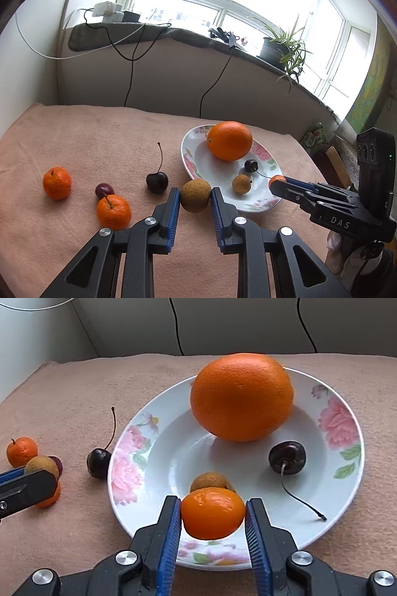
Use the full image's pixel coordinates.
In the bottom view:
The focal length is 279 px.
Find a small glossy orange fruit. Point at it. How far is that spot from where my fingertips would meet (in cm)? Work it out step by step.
Where the fingertips would meet: at (212, 512), depth: about 12.9 cm
Small glossy orange fruit: at (213, 514), depth: about 11.1 cm
Forward = object depth - fingertip depth = 11.1 - 12.9 = -1.8 cm
Right of the fingertips: about 0.0 cm
Down from the fingertips: about -0.4 cm
Straight-line distance = sqrt(forward^2 + right^2 + down^2) = sqrt((-1.8)^2 + 0.0^2 + (-0.4)^2) = 1.8 cm
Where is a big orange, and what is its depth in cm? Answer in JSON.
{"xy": [242, 396], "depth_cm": 17.8}
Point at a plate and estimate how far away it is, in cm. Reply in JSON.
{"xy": [352, 475], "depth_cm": 14.5}
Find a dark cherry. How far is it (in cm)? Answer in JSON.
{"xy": [288, 457], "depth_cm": 17.6}
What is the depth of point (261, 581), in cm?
7.7
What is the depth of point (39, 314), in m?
0.464
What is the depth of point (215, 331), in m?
0.458
